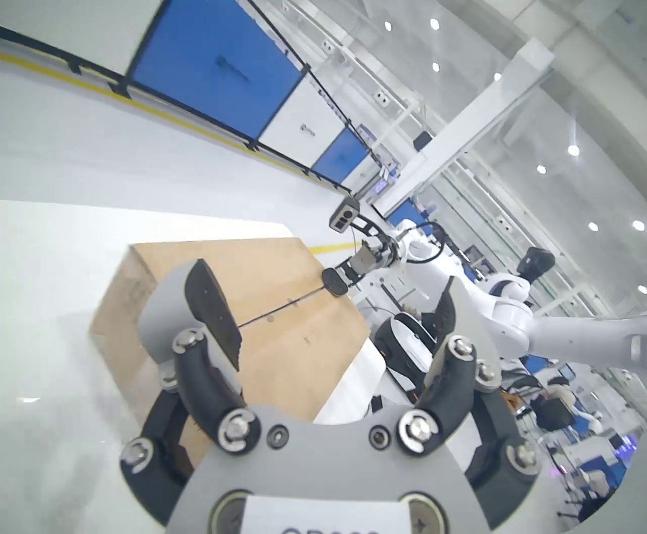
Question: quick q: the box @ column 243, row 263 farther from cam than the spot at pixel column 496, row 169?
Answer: Nope

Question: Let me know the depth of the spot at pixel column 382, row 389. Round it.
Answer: 1.8 m

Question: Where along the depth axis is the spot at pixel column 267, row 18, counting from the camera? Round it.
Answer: 1.9 m

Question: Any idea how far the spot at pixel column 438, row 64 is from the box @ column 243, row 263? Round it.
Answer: 9.1 m

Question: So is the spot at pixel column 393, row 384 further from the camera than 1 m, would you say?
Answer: Yep

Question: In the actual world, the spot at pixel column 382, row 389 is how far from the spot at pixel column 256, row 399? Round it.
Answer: 1.8 m

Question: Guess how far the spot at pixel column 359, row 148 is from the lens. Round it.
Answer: 4.7 m

